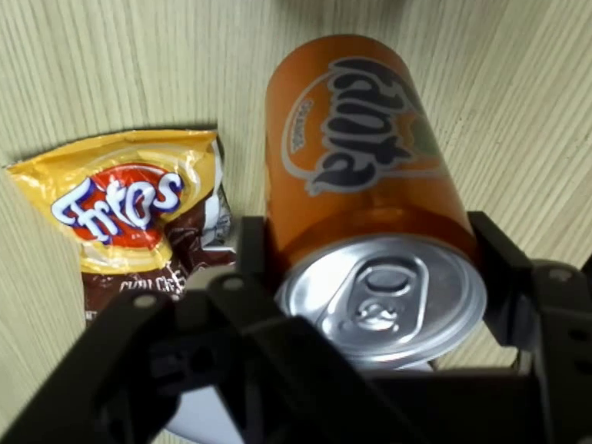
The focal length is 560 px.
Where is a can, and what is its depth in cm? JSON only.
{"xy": [372, 240], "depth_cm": 13.4}
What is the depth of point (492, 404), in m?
0.09
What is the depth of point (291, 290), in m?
0.14
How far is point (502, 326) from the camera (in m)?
0.14
